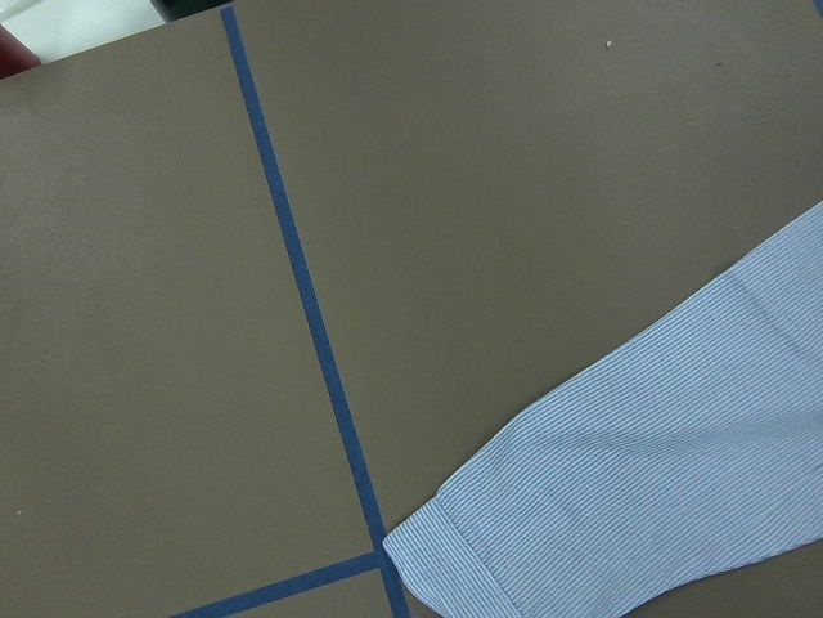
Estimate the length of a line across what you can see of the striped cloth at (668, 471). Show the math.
Real size ≈ 14.3 cm
Edges: (594, 365), (735, 567)
Apparent size = √((735 - 594)² + (567 - 365)²) = 246 px
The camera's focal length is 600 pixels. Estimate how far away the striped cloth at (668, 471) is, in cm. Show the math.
Distance from the camera = focal length · real size / apparent size = 600 · 14.3 / 246 = 34.9 cm
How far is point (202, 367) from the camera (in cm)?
39.2
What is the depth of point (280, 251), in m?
0.403
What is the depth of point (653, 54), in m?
0.414
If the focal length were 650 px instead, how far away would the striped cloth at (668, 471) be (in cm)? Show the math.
Distance from the camera = focal length · real size / apparent size = 650 · 14.3 / 246 = 37.8 cm
